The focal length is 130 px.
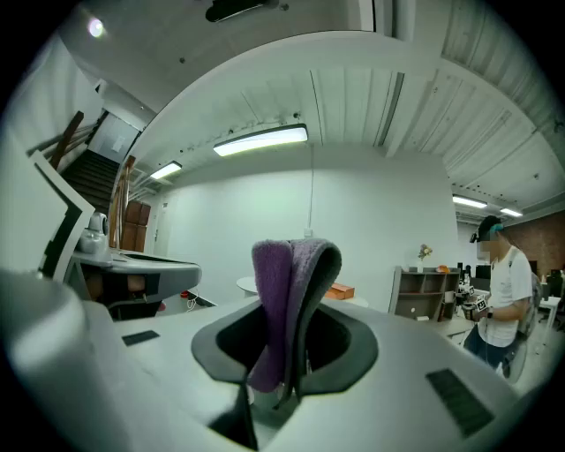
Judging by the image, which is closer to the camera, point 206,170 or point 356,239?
point 356,239

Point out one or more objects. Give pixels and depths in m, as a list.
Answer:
- cloth (282, 298): 0.080 m

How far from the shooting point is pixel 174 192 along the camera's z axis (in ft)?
9.029

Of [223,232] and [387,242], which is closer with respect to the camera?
[387,242]

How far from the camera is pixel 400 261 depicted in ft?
3.743

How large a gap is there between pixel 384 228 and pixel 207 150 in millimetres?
2893

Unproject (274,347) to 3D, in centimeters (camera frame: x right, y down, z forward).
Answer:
(-0.8, 8.6, 7.8)

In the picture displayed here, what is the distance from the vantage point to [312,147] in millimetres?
1702

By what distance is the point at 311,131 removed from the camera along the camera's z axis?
1.477 meters

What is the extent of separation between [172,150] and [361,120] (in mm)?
3111

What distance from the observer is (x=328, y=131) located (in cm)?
143.4

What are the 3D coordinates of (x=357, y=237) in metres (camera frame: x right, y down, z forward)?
(0.795, 0.086, 1.342)

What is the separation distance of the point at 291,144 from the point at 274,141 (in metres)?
0.573

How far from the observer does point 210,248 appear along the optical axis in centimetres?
199.3

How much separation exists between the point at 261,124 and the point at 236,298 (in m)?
2.387

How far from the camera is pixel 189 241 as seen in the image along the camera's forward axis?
87.39 inches

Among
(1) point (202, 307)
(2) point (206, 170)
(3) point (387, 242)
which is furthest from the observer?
(2) point (206, 170)

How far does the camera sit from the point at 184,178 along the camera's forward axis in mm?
2658
